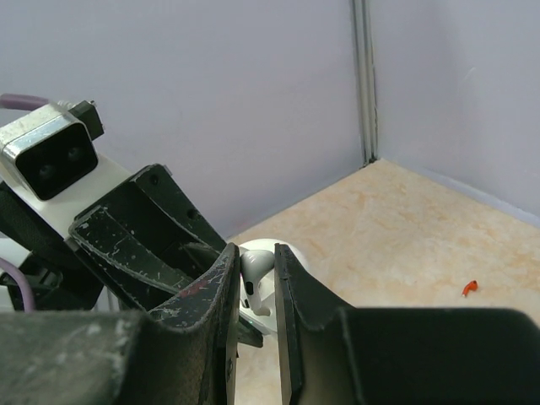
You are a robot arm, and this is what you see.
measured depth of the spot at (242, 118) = 72.6 centimetres
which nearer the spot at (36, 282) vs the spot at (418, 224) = The spot at (36, 282)
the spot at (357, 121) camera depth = 87.7 centimetres
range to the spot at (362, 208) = 74.2 centimetres
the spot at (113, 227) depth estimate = 18.9 centimetres
